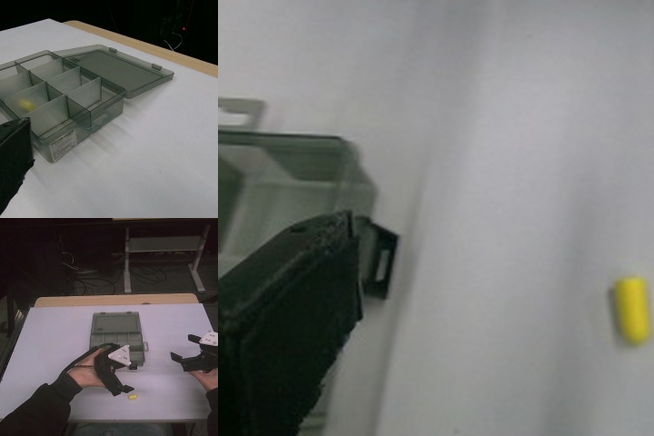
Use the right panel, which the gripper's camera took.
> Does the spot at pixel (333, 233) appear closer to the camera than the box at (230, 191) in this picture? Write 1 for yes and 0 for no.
1
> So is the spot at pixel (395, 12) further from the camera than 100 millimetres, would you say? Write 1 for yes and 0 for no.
1
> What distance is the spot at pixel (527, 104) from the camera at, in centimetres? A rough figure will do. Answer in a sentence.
From the viewpoint of this photo, the spot at pixel (527, 104) is 23 centimetres away.
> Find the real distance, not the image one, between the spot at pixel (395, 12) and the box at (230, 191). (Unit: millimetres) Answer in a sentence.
The direct distance between the spot at pixel (395, 12) and the box at (230, 191) works out to 124 millimetres.
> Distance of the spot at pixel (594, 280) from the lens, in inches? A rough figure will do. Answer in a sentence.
In camera coordinates, the spot at pixel (594, 280) has a depth of 8 inches.
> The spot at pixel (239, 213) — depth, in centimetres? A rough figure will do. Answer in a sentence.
The z-distance from the camera to the spot at pixel (239, 213) is 23 centimetres.
